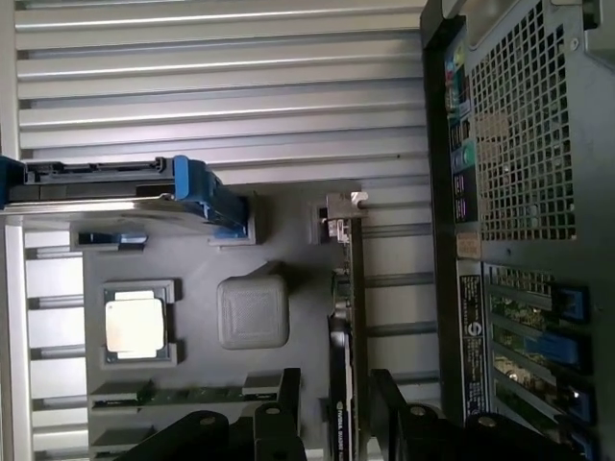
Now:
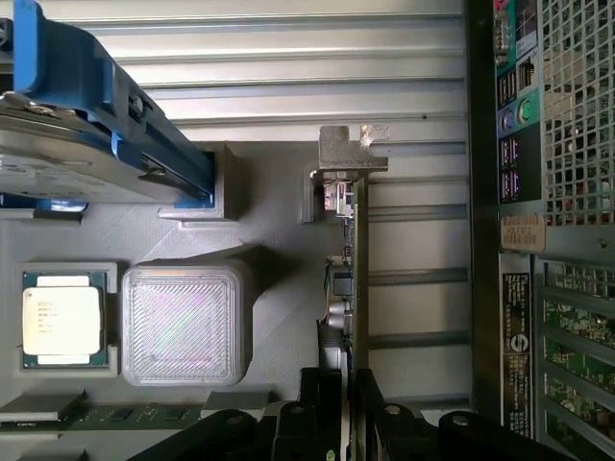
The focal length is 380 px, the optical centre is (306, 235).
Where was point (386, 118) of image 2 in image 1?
[369, 159]
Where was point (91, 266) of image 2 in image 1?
[154, 283]
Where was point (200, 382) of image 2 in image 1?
[264, 341]
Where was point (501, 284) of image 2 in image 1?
[458, 284]
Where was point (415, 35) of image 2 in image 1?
[388, 95]
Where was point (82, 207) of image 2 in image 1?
[144, 239]
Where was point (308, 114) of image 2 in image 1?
[309, 157]
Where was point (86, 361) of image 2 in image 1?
[154, 355]
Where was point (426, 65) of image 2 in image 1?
[397, 116]
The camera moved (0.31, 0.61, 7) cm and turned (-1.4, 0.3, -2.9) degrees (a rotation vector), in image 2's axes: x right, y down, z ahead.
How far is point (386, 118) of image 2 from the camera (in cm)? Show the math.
In image 1: (369, 159)
Lens distortion: small
Corrected for the turn = (369, 159) rotated by (1.4, -0.3, 2.9) degrees = (371, 153)
Parallax in y = 153 - 118 = 35 px
Pixels from centre = 153 - 235 = -82 px
Depth = (focal length × move down - pixels from centre × move ahead) / parallax = (380 × 0.61 - (-82) × 7) / 35 = (231.8 - (-574)) / 35 = 805.8 / 35 = 23.0 cm
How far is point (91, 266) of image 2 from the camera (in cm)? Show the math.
In image 1: (154, 283)
Lens distortion: small
Corrected for the turn = (154, 283) rotated by (1.4, -0.3, 2.9) degrees = (150, 266)
Parallax in x = 150 - 91 = 59 px
Pixels from centre = 150 - 306 = -156 px
Depth = (focal length × move right - pixels from centre × move ahead) / parallax = (380 × 0.31 - (-156) × 7) / 59 = (117.8 - (-1092)) / 59 = 1209.8 / 59 = 20.5 cm
